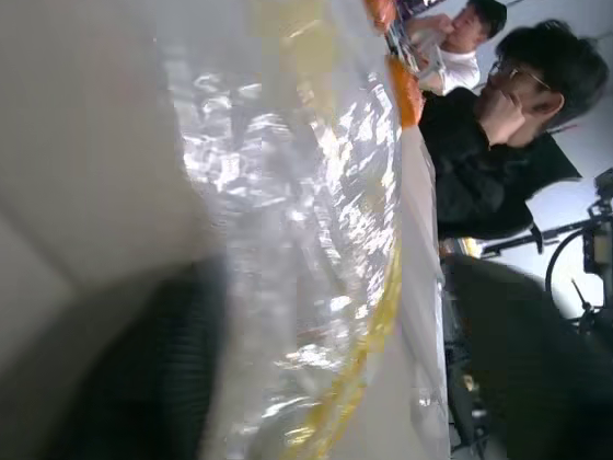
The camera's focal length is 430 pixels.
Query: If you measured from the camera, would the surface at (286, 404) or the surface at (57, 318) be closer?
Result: the surface at (57, 318)
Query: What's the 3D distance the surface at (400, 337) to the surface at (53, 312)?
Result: about 0.198 m
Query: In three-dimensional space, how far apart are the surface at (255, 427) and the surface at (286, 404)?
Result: about 0.012 m
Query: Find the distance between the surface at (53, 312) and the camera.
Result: about 0.071 m
